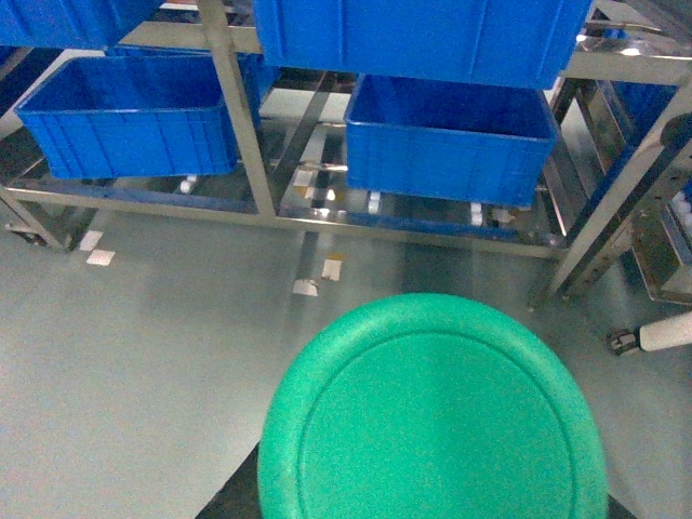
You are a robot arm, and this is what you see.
Question: Depth reading at the round green button seen at (x=431, y=416)?
Answer: Roughly 72 mm.

Question: the depth at the point at (x=540, y=57)?
Answer: Roughly 434 mm.

Question: Roughly how much farther back than the point at (x=440, y=471) is the point at (x=384, y=57)?
Answer: Roughly 389 mm.

Question: From where this photo was taken, how far away is the point at (x=436, y=69)?
Answer: Roughly 460 mm.

